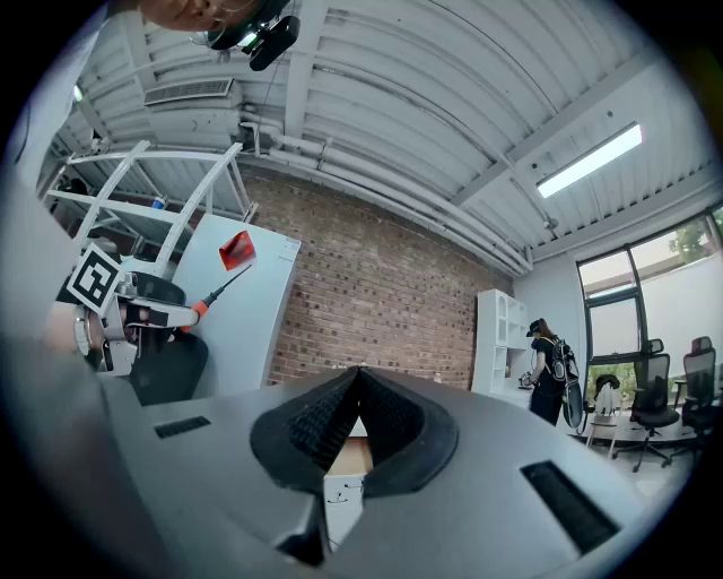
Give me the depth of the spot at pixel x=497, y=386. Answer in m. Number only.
1.42
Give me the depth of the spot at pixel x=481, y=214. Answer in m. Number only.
1.87
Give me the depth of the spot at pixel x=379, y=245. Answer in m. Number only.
1.64
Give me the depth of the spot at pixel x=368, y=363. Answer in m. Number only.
1.35
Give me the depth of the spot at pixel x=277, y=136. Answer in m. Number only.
1.05
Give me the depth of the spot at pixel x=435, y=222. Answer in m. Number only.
1.77
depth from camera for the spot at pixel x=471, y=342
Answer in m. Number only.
1.80
